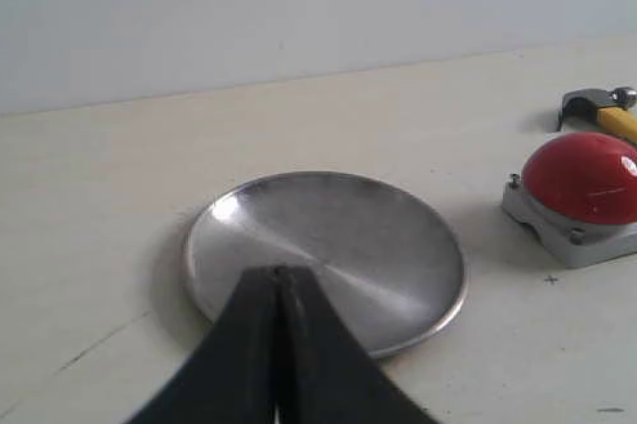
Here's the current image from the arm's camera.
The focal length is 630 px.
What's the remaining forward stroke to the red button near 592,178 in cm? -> 29.1
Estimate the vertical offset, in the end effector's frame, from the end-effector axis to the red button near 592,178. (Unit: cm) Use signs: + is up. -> -9.9
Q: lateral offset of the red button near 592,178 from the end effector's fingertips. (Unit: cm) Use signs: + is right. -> 21.1
